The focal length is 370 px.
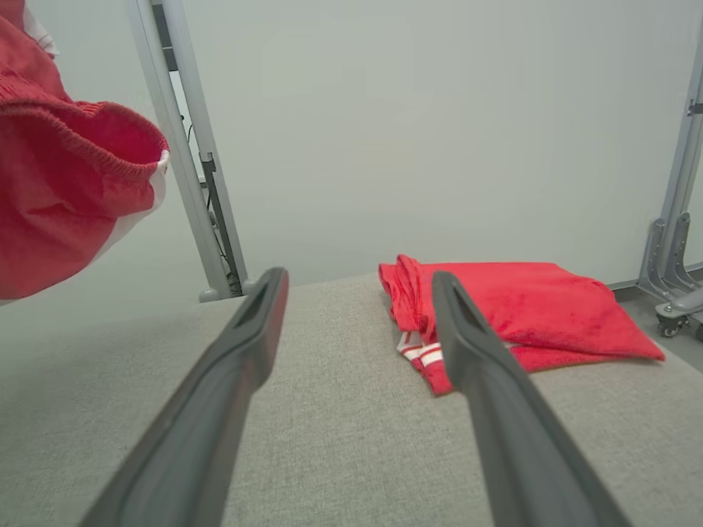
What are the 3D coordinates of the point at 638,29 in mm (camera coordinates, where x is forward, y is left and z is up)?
(647, -545, 446)

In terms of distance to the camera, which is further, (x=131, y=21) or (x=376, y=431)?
(x=131, y=21)

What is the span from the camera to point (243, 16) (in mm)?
582

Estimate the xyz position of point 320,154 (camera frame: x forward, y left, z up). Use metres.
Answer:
(0.681, 0.058, 0.205)

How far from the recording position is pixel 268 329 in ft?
0.281

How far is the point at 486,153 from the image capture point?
716 millimetres

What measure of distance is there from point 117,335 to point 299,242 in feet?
1.316

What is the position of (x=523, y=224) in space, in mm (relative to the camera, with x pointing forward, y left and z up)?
(788, -377, 87)

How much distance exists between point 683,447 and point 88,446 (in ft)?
1.264

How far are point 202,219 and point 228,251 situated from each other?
0.085 meters

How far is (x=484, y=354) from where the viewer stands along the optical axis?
0.080 metres

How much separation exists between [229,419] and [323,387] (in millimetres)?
220

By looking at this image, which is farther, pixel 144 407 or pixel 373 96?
pixel 373 96

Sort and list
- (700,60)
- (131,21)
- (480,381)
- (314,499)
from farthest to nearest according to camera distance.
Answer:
(700,60), (131,21), (314,499), (480,381)

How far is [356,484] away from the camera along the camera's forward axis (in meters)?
0.209

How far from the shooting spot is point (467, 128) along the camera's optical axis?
0.692 metres

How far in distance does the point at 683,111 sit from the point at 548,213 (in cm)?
34.8

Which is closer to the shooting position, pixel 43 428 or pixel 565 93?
pixel 43 428

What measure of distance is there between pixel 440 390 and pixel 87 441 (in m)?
0.249

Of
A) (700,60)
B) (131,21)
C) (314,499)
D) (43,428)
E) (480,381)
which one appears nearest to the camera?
(480,381)

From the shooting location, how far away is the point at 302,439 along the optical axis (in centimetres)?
23.9

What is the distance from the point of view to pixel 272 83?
2.052 ft

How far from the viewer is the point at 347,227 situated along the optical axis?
0.746m
